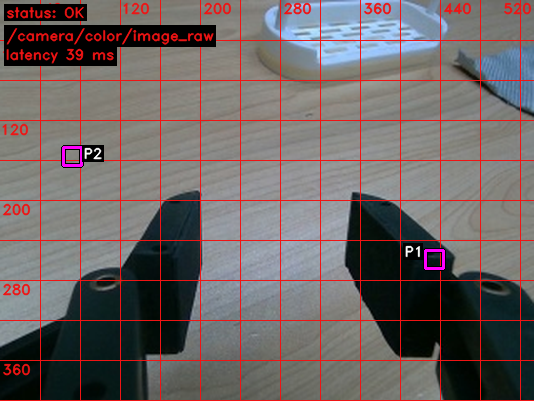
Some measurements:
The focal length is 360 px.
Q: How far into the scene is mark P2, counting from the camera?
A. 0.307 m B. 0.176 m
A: B
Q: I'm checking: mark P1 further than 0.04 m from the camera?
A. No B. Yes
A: B
